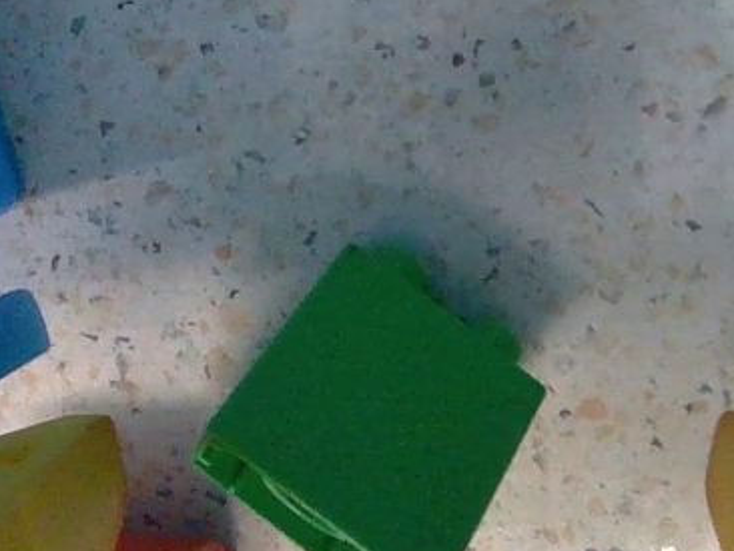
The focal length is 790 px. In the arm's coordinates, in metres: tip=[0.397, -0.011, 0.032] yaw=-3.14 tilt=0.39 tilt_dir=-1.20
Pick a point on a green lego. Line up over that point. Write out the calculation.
Green lego: at (370, 435)
Spot straight below the gripper: (413, 453)
Gap right in the image ≈ -0.005 m
Gap up in the image ≈ 0.003 m
Image right, in the arm's axes = (cos(yaw), sin(yaw)) = (cos(-3.14), sin(-3.14)) = (-1.000, -0.002)
Image up, in the arm's axes = (-sin(yaw), cos(yaw)) = (0.002, -1.000)
Move = gap right · image right + gap up · image up = -0.005 · (-1.000, -0.002) + 0.003 · (0.002, -1.000) = (0.005, -0.003) m
New position = tip + move = (0.397, -0.011) + (0.005, -0.003) = (0.402, -0.014) m
Length of the move = √(0.005² + (-0.003)²) = 0.006 m
Lined up already (within 0.02 m)? 0.006 < 0.02, so yes
